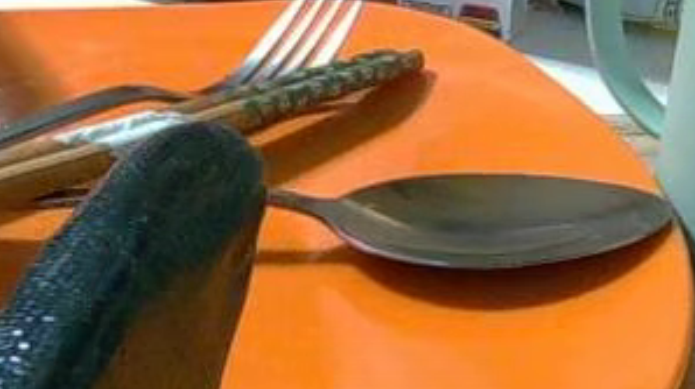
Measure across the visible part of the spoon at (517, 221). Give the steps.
Physical size ≈ 6.4 cm
Edge pixels: (323, 221), (668, 221)
Size in the image = 668 - 323 = 345 px
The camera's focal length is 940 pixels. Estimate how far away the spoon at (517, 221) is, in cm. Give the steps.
Distance from the camera = focal length · physical size / size in the image = 940 · 6.4 / 345 = 17.4 cm
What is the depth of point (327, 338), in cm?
14.6
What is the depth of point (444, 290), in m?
0.161
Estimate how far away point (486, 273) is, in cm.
16.7
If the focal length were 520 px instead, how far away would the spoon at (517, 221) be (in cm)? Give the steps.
Distance from the camera = focal length · physical size / size in the image = 520 · 6.4 / 345 = 9.6 cm
